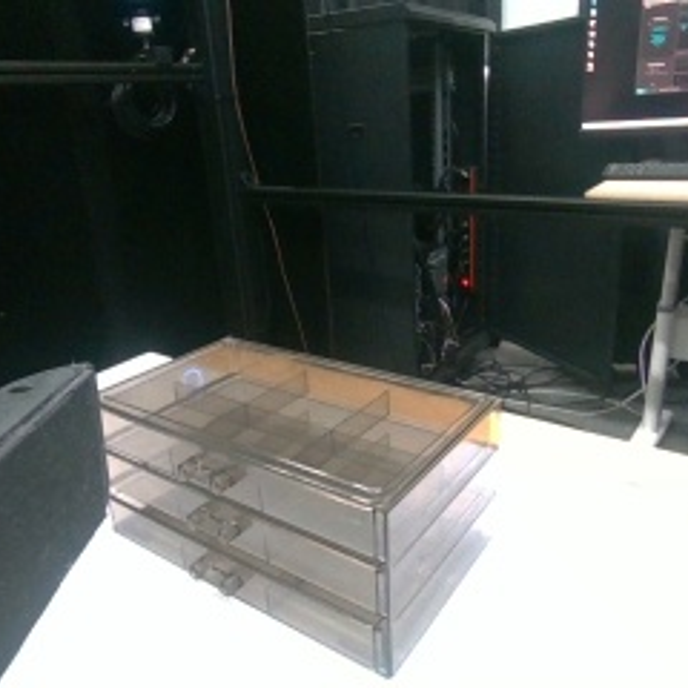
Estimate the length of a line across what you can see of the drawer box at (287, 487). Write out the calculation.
True size ~ 17.4 cm
Opposite edges: (260, 609), (316, 360)
Size in the image = sqrt((316 - 260)**2 + (609 - 360)**2) = 255 px
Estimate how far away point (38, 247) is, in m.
1.345
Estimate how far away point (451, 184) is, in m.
2.135
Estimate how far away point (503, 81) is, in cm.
200.1
